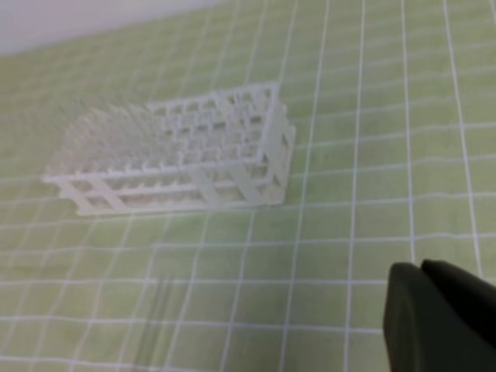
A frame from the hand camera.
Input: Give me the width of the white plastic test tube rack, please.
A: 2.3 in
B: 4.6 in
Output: B
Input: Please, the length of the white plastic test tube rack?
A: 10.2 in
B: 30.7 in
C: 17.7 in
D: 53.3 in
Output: A
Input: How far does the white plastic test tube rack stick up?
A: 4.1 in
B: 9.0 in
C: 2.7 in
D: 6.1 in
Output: C
